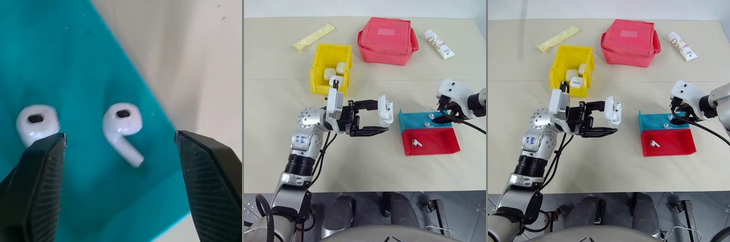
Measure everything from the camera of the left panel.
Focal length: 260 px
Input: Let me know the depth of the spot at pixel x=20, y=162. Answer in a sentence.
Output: In this image, the depth of the spot at pixel x=20, y=162 is roughly 72 mm.
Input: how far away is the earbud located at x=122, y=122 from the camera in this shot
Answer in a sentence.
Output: The range from the camera to the earbud located at x=122, y=122 is 130 mm.
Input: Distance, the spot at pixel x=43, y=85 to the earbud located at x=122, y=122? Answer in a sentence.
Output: Going straight from the spot at pixel x=43, y=85 to the earbud located at x=122, y=122 covers 46 mm.
